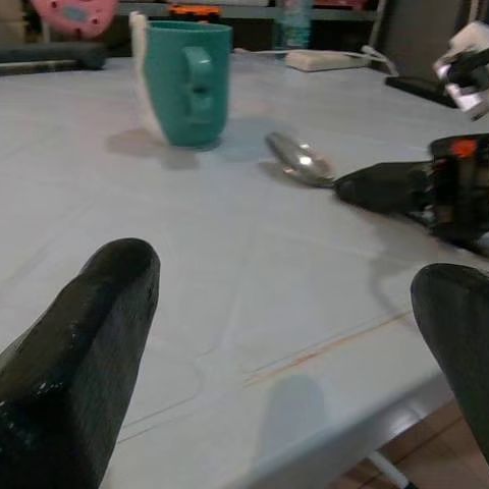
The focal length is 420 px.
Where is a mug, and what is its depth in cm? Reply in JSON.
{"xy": [184, 80], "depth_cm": 31.8}
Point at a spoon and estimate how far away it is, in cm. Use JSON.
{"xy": [301, 161], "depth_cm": 33.8}
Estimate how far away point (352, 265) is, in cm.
24.2
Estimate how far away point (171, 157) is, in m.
0.359
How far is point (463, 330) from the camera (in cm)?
8.3
